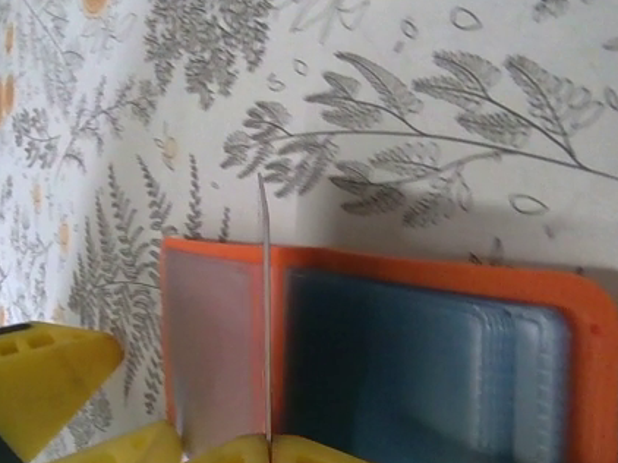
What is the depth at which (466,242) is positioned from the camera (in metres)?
0.11

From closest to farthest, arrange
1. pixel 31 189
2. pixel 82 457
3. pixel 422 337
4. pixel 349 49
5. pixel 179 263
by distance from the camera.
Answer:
1. pixel 422 337
2. pixel 349 49
3. pixel 82 457
4. pixel 179 263
5. pixel 31 189

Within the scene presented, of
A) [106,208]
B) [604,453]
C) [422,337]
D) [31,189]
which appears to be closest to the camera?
[604,453]

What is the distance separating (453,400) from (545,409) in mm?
16

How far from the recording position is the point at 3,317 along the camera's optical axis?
1.322ft

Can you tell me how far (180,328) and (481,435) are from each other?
115 mm

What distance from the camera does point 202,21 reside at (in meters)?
0.18

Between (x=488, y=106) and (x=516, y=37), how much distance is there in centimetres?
1.2

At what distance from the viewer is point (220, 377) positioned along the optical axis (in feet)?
0.53

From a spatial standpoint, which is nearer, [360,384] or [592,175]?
[592,175]

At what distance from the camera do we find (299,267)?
0.14 meters

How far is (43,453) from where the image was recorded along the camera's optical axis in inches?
12.21

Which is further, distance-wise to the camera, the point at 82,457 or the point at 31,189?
the point at 31,189

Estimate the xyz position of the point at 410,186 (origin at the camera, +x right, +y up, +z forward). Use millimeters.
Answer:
(20, 9, 119)

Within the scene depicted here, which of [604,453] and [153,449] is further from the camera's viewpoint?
[153,449]

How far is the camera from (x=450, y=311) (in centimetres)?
9.9

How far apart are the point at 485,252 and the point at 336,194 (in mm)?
41

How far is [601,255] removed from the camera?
0.297 ft

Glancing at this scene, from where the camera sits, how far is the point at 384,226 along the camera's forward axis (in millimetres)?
124

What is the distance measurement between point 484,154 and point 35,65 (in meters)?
0.32

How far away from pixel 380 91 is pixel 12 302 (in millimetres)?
349

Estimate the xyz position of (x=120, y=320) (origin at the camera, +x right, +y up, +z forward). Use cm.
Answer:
(-7.9, -3.7, 23.4)

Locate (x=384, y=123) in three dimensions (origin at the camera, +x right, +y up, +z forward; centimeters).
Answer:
(1.6, 2.3, 12.4)
